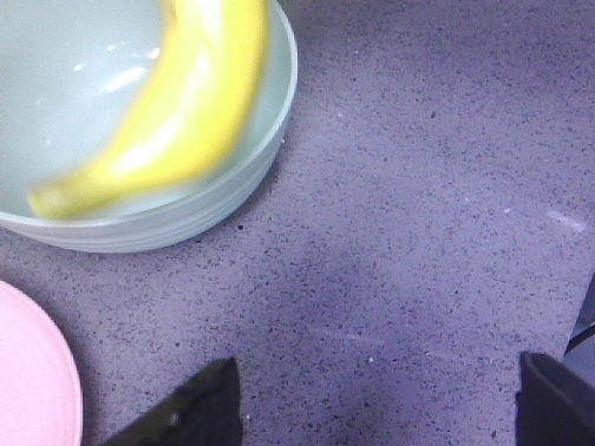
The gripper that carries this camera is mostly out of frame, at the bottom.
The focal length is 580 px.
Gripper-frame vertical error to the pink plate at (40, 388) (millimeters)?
Down 99 mm.
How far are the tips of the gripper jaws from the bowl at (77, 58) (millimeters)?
About 358 mm.
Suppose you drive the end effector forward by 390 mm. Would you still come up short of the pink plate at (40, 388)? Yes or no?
No.
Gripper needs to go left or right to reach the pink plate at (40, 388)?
Left.
